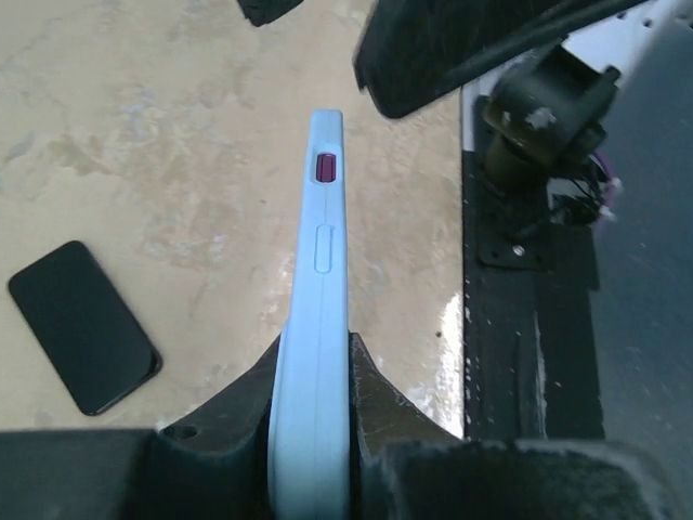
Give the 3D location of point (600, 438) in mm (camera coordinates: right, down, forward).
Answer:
(203, 142, 367)

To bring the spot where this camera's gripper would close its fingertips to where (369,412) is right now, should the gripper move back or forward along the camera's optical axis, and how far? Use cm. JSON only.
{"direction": "back", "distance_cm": 6.6}

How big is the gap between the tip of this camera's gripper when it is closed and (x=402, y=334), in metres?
0.263

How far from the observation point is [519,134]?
1.194ft

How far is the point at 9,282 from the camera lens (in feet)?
1.292

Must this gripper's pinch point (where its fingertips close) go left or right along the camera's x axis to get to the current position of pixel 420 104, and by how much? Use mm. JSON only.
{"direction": "right", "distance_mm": 21}

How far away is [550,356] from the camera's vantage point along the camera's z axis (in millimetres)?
393

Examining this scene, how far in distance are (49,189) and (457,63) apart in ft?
1.546

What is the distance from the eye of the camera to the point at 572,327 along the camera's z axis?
404mm

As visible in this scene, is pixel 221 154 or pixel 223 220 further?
pixel 221 154

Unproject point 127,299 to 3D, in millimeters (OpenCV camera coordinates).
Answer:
(-190, 34, 401)

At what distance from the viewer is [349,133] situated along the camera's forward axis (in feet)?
1.592

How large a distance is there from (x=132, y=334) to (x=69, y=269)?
85 millimetres

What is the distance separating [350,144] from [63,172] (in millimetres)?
282

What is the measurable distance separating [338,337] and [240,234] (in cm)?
36.0

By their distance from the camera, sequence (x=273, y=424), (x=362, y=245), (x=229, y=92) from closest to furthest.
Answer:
(x=273, y=424)
(x=362, y=245)
(x=229, y=92)

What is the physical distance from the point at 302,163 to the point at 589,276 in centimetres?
29.3

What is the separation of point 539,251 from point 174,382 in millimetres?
340

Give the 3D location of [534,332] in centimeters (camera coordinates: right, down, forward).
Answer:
(16.3, 6.3, 40.2)

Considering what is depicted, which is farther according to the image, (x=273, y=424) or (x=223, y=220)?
(x=223, y=220)

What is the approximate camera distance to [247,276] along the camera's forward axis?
0.416 metres

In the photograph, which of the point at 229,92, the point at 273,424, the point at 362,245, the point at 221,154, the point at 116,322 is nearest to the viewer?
the point at 273,424

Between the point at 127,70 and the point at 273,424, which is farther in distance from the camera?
the point at 127,70

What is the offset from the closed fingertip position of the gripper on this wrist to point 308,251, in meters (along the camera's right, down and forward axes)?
(-0.001, -0.027, -0.042)

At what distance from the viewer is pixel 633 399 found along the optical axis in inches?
15.04

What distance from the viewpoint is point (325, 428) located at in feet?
0.245

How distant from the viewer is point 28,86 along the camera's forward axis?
0.489m
